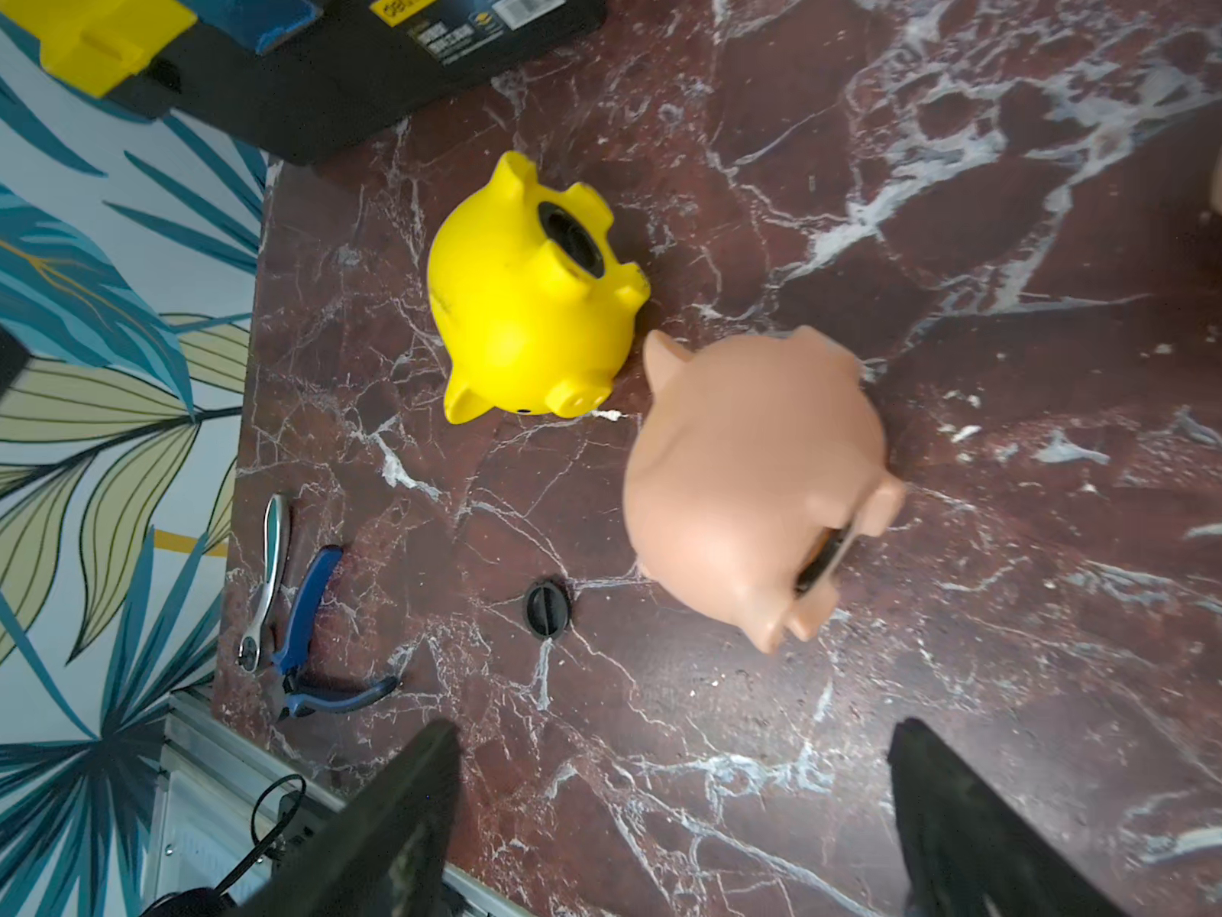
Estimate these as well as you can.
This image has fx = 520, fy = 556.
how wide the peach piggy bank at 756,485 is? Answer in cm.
10.5cm

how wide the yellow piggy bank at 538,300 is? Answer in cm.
11.0cm

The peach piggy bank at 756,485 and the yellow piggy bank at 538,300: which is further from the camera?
the yellow piggy bank

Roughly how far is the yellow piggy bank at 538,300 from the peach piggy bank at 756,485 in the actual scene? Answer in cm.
13.1cm

